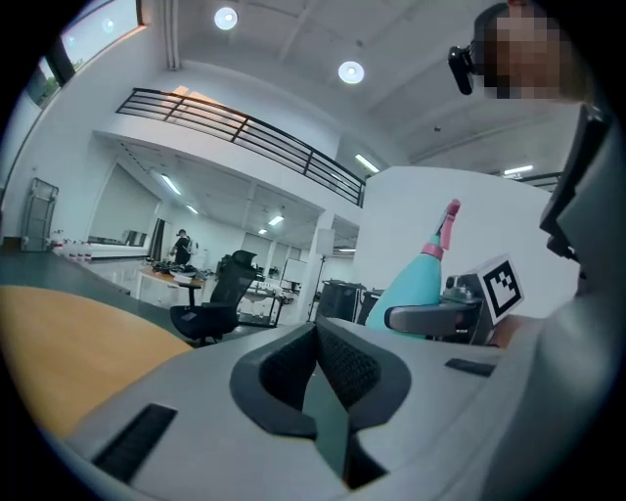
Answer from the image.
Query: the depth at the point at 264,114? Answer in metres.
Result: Approximately 2.342 m
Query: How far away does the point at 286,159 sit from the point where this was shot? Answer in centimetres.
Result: Approximately 254.5 cm
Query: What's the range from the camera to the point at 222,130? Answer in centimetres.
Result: Approximately 193.2 cm
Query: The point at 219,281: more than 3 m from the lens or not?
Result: Nope
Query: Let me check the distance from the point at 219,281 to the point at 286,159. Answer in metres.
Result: Approximately 2.382 m
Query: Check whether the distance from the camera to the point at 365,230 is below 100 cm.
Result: Nope
